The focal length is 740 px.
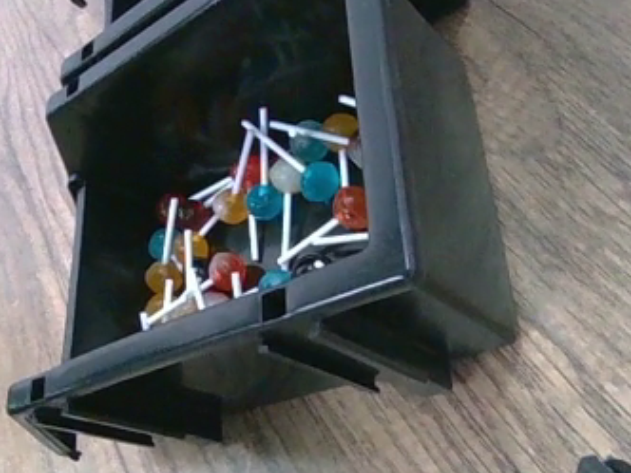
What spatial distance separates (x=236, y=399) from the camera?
0.812 ft

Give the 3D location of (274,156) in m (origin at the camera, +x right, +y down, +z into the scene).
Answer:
(-0.016, -0.030, 0.279)

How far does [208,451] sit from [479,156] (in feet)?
0.463

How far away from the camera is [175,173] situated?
1.016 ft

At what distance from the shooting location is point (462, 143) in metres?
0.223

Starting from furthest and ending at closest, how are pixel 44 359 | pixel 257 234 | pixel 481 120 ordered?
pixel 44 359
pixel 257 234
pixel 481 120

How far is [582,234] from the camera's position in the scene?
0.705ft

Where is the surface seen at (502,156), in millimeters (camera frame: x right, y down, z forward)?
(58, -25, 240)

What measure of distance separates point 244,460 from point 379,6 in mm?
159

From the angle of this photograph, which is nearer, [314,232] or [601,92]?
[601,92]

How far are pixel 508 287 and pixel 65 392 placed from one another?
12.9 cm

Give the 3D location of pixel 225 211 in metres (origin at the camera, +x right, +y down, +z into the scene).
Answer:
(-0.036, -0.010, 0.288)

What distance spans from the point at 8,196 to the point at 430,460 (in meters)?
0.320

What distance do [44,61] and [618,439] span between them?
40.9 cm

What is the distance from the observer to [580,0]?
24.3 cm

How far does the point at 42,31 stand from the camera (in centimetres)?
48.7

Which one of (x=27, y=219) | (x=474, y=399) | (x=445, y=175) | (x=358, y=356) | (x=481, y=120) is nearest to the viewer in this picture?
(x=358, y=356)

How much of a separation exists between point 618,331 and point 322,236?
0.326 feet

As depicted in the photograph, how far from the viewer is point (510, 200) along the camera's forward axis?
232 mm

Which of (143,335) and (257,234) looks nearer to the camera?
(143,335)

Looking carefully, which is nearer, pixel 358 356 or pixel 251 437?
pixel 358 356

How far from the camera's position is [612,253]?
8.19 inches

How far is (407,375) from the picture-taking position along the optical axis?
190 mm
